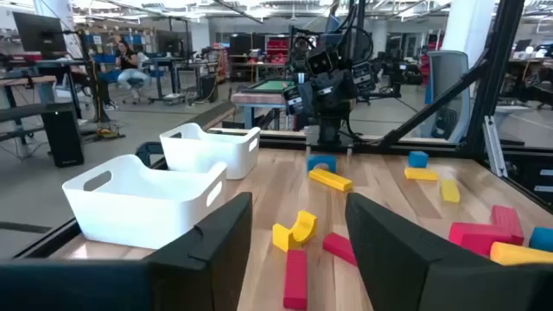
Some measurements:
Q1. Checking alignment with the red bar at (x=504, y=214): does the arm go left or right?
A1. right

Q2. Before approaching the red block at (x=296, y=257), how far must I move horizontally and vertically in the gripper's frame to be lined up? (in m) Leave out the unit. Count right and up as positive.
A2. [0.011, -0.171]

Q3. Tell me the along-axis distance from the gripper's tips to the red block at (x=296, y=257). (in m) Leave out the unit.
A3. 0.177

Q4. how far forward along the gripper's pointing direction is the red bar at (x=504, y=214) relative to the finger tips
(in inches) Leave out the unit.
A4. 9.9

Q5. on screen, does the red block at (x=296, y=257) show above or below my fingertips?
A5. below

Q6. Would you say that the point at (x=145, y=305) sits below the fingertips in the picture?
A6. yes

